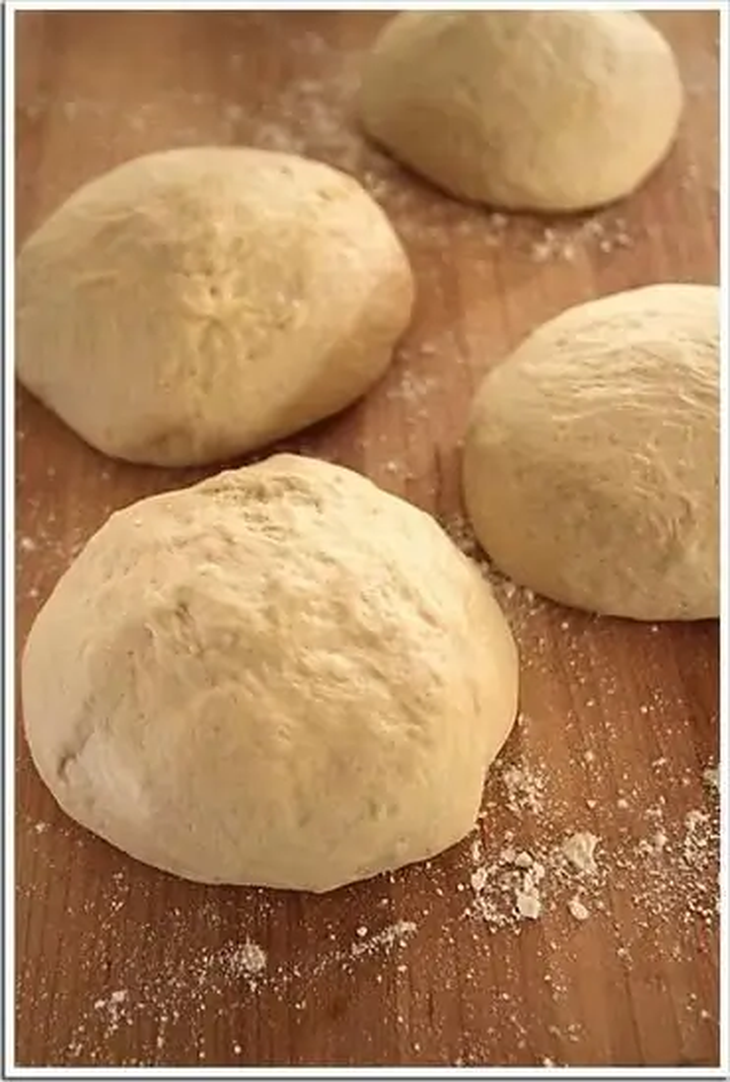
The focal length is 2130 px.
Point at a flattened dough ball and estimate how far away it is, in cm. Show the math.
Position in the image: (271, 680)
Opposite edges: (22, 680), (515, 680)
Size in pixels = 515 - 22 = 493 px
Physical size ~ 13.5 cm
Distance = focal length * physical size / size in pixels = 2130 * 13.5 / 493 = 58.3 cm
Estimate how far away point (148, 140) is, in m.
0.80
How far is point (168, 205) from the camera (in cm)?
68.9
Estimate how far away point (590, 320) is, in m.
0.67
